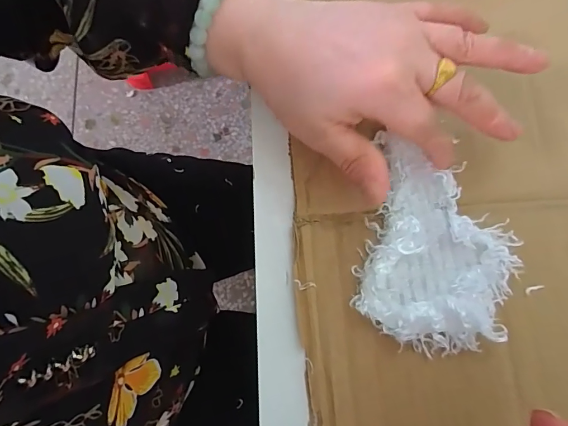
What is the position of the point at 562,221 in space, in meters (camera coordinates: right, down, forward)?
(0.173, 0.005, 0.258)

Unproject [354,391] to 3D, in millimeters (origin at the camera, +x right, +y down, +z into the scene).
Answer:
(40, 101, 226)

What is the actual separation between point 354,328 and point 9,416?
0.18 m

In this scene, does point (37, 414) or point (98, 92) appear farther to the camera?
point (98, 92)

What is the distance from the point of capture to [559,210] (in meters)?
0.26

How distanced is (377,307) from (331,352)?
0.123 ft

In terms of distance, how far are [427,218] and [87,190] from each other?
19.6cm

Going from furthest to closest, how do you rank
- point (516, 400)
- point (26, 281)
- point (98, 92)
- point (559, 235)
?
point (98, 92)
point (559, 235)
point (516, 400)
point (26, 281)

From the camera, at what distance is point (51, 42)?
0.845 feet

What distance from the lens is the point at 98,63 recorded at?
255mm

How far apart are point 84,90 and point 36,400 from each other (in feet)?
3.70

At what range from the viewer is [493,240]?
0.789 ft

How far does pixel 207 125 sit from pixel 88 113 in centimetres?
33.4

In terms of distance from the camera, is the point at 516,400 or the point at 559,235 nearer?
the point at 516,400

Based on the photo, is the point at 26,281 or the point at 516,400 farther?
the point at 516,400

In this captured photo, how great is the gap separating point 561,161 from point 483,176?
5.2 centimetres

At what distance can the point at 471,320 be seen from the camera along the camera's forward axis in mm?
225

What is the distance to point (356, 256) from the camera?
0.795ft

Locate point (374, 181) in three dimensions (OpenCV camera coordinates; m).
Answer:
(0.046, -0.016, 0.207)

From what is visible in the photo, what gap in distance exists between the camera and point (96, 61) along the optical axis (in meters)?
0.25

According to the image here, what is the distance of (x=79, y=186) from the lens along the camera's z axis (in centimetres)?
20.0

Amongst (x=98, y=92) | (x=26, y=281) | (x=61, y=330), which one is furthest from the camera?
(x=98, y=92)

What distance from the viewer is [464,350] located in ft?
0.76
